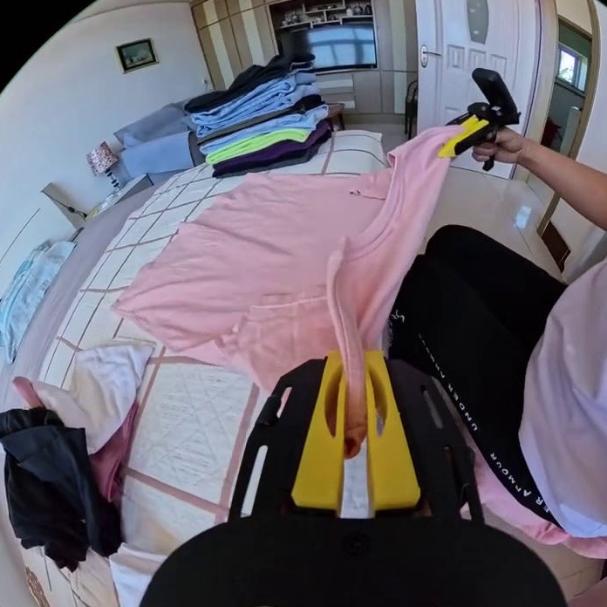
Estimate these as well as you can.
Range to the surface at (313, 236)?
Answer: About 41 cm.
I need to know if the surface at (496, 337) is closer than 11 cm to the camera. Write 1 for yes and 0 for no.
Answer: 0
Estimate the camera's range to the surface at (160, 332).
Answer: It's 37 cm away.
Compute the depth of the surface at (444, 342) in camera coordinates.
Answer: Close to 32 cm.
Figure out whether the surface at (150, 216) or the surface at (488, 447) is nearer the camera.
Answer: The surface at (488, 447).
I'm checking: the surface at (162, 258) further than 39 cm from the camera? Write 1 for yes and 0 for no.
Answer: 1
Quick check: how far is the surface at (488, 447) from the surface at (444, 342)?
Answer: I get 17 cm.
If you measured straight from the surface at (496, 337) to the surface at (162, 258) with a ruler, what would you get?
Answer: Just about 65 cm.
